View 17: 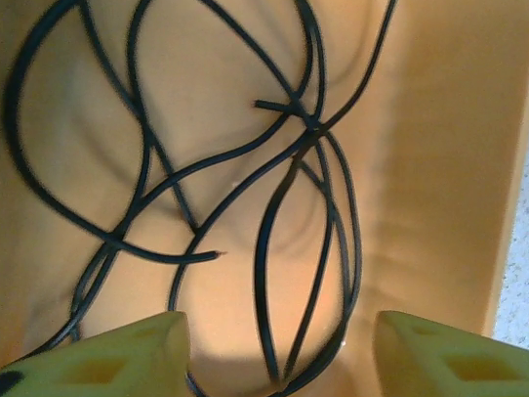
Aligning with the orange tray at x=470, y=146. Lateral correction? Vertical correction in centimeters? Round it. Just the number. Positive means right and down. [7, -2]
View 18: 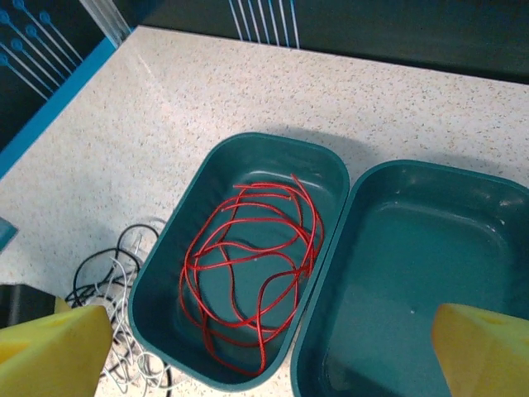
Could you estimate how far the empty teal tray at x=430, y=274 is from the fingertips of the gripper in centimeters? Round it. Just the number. 27
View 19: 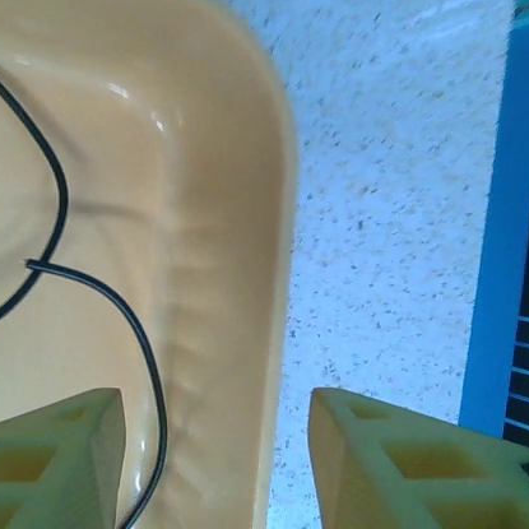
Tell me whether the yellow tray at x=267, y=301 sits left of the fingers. No.
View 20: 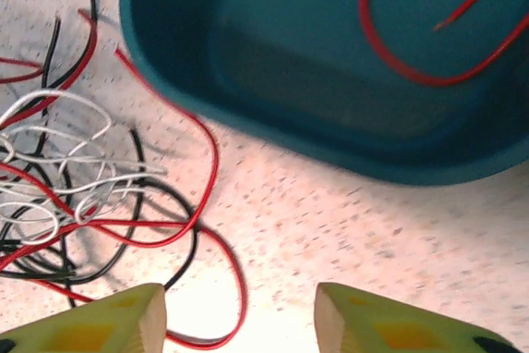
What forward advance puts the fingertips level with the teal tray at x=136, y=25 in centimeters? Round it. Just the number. 9
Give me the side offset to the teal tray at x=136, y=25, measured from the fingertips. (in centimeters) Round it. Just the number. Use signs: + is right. -4
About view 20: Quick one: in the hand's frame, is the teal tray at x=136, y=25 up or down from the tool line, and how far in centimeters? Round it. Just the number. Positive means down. -6
